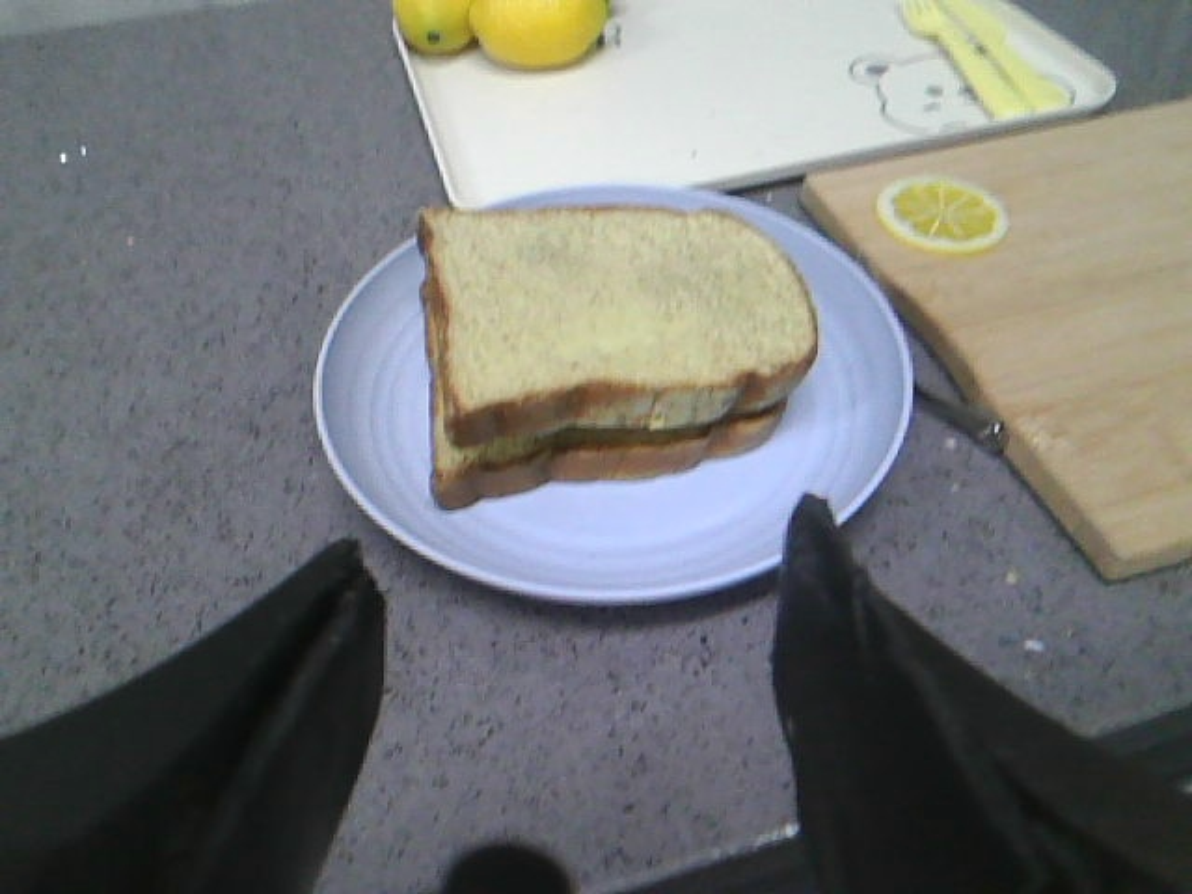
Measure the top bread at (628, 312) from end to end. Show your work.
Actual size ≈ 14.2 cm
Edge pixels: (429, 328), (809, 298)
Size in the image = √((809 - 429)² + (328 - 298)²) = 381 px
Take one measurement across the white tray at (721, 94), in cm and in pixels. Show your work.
Actual size ≈ 38.5 cm
Edge pixels: (421, 112), (1101, 65)
Size in the image = √((1101 - 421)² + (112 - 65)²) = 682 px
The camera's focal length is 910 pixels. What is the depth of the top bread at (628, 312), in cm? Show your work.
Depth = focal length · actual size / size in the image = 910 · 14.2 / 381 = 33.9 cm
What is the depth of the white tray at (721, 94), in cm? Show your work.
Depth = focal length · actual size / size in the image = 910 · 38.5 / 682 = 51.4 cm
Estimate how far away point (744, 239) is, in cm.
36.8
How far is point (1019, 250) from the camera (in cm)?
40.4
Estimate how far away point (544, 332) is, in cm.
31.8
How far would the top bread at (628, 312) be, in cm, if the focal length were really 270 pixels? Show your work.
Depth = focal length · actual size / size in the image = 270 · 14.2 / 381 = 10.1 cm
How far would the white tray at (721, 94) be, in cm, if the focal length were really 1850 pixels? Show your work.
Depth = focal length · actual size / size in the image = 1850 · 38.5 / 682 = 104.4 cm
